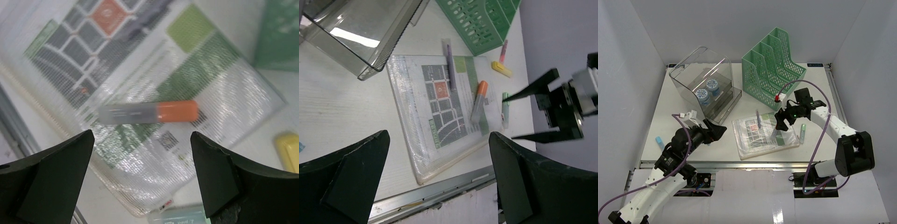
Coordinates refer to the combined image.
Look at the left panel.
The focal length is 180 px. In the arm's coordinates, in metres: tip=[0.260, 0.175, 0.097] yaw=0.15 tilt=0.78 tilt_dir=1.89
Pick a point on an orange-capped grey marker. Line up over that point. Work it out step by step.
Orange-capped grey marker: pixel (149, 113)
Where the gripper would land: (154, 121)
Gap right in the image: about -0.007 m
Gap up in the image: about 0.009 m
Image right, in the arm's axes = (cos(yaw), sin(yaw)) = (cos(0.15), sin(0.15)) = (0.989, 0.149)
Image up, in the arm's axes = (-sin(yaw), cos(yaw)) = (-0.149, 0.989)
Move = gap right * image right + gap up * image up = -0.007 * (0.989, 0.149) + 0.009 * (-0.149, 0.989) = (-0.008, 0.008) m
Goal = tip + move = (0.260, 0.175) + (-0.008, 0.008) = (0.252, 0.183) m
Length of the move = sqrt((-0.008)^2 + 0.008^2) = 0.011 m
Lined up already (within 0.02 m)? 0.011 < 0.02, so yes
